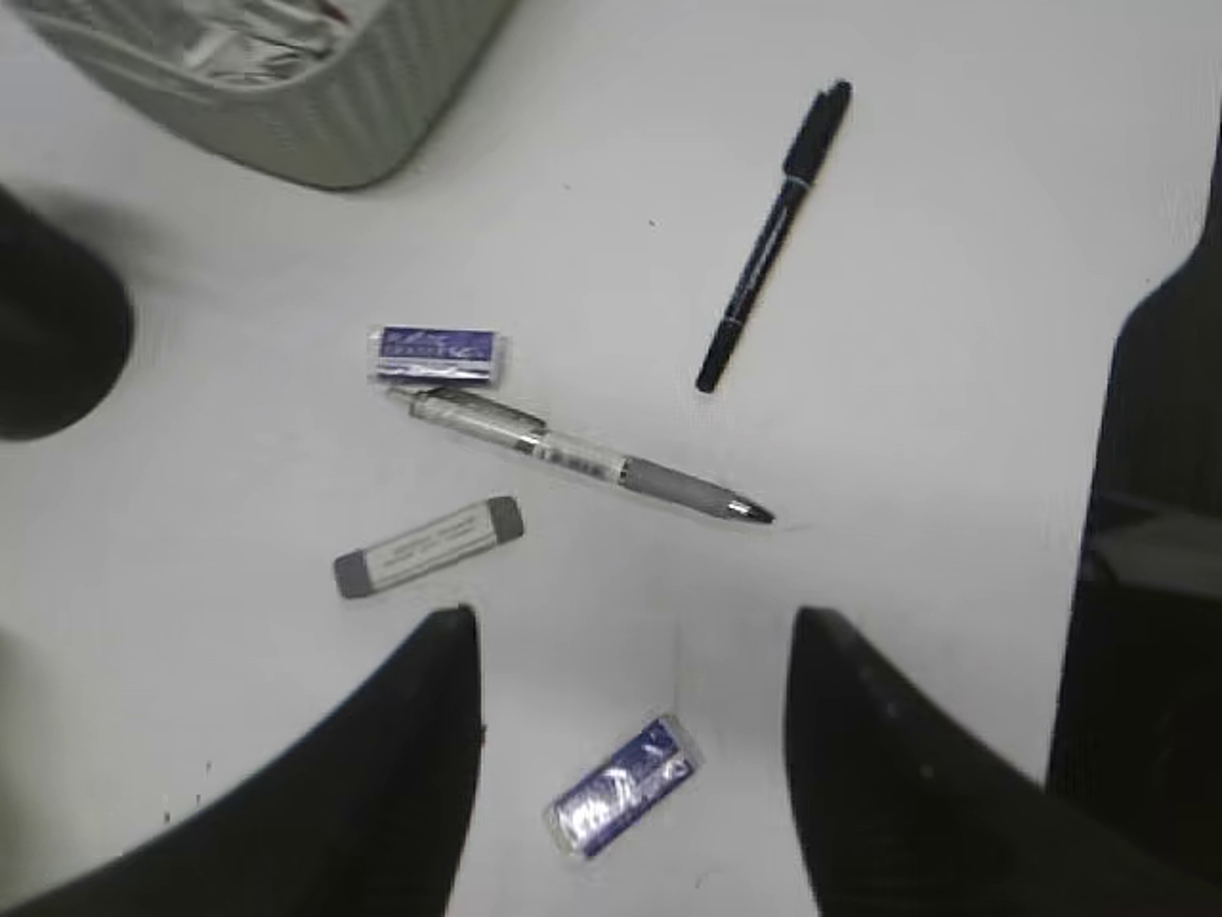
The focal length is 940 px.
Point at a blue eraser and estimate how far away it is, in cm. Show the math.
Position in the image: (625, 788)
Edges: (556, 843), (686, 736)
Size in pixels = √((686 − 556)² + (843 − 736)²) = 168 px
Actual size ≈ 5.5 cm
Distance from the camera = focal length × actual size ÷ size in pixels = 940 × 5.5 ÷ 168 = 30.8 cm
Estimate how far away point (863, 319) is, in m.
0.357
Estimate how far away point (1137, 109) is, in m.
0.377
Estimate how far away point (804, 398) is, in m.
0.349
